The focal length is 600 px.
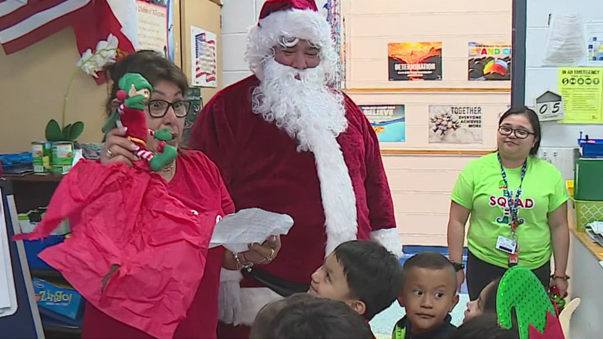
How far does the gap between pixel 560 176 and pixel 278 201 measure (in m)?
1.27

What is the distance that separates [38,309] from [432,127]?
3677mm

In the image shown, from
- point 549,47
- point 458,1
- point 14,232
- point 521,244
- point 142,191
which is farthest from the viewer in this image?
point 458,1

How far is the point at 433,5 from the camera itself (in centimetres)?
489

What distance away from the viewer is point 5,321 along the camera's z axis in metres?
1.79

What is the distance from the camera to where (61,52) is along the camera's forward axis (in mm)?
2508

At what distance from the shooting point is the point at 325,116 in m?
1.99

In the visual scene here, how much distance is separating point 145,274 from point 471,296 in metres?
1.79

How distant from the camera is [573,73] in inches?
113

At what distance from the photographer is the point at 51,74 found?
8.18 feet

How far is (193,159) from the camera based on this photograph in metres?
1.42

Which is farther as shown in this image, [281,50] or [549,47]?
[549,47]

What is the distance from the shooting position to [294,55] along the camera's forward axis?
1.99 meters

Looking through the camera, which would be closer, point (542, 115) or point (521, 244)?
point (521, 244)

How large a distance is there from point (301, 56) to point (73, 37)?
1.10 m

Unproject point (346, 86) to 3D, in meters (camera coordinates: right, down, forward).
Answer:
(0.37, -0.69, 5.03)

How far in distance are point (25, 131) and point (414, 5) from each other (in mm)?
3440

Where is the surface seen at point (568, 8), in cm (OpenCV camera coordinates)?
(127, -77, 287)

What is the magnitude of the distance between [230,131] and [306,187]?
304mm

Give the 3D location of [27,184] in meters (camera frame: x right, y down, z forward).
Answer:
(-0.99, 0.05, 2.18)

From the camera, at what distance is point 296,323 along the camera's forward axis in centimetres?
86

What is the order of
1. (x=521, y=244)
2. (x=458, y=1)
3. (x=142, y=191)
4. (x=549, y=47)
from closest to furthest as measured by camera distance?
(x=142, y=191) < (x=521, y=244) < (x=549, y=47) < (x=458, y=1)

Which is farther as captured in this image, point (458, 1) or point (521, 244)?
point (458, 1)
